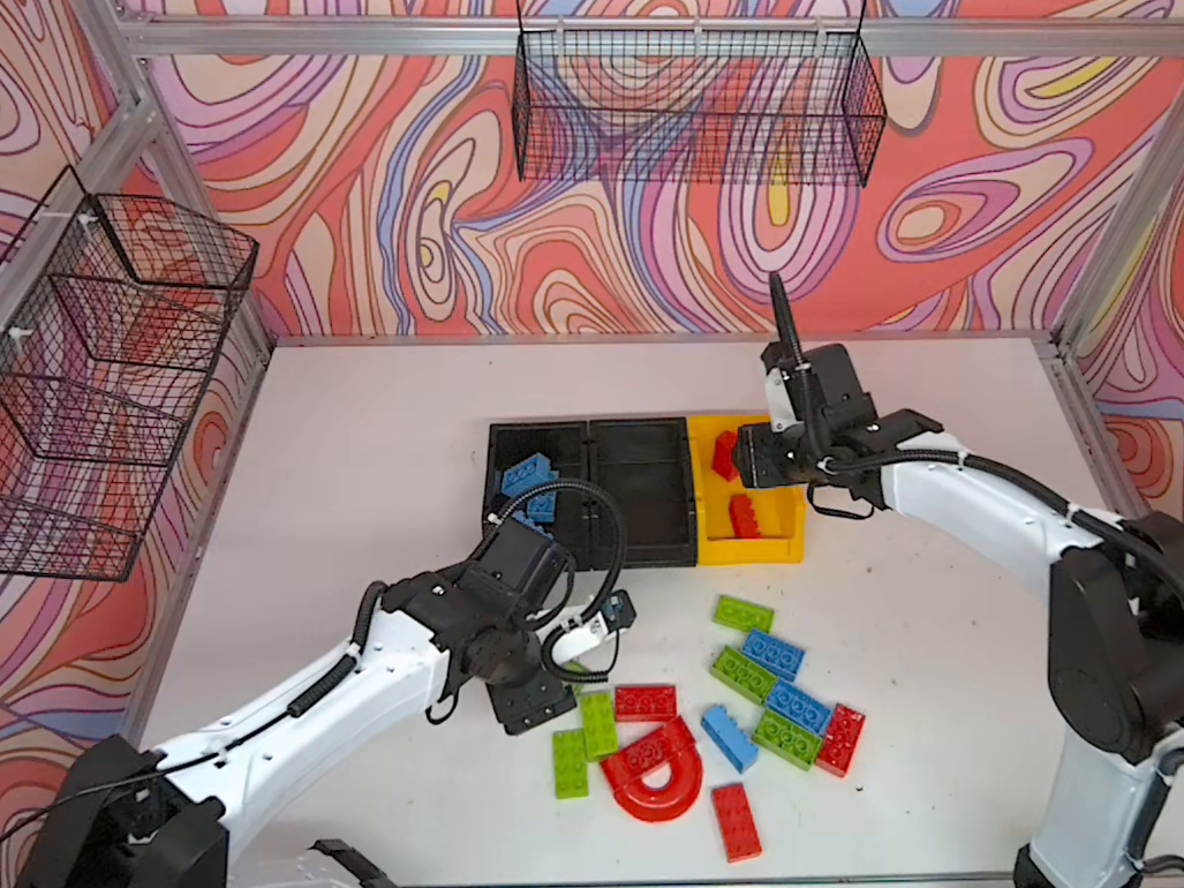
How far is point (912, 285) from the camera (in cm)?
122.9
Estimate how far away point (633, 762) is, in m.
0.83
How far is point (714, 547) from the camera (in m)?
0.97
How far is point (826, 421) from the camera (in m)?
0.74
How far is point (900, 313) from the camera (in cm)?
127.1
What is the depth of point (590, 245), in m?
1.17
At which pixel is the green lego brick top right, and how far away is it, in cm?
(756, 619), 94.8 cm
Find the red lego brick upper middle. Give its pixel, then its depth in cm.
(743, 516), 101.6 cm
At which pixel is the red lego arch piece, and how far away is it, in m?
(672, 743), 0.848 m
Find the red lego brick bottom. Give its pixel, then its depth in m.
(740, 842), 0.793 m
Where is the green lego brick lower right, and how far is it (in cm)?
(783, 738), 85.1 cm
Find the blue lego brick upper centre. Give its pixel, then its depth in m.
(786, 659), 0.908 m
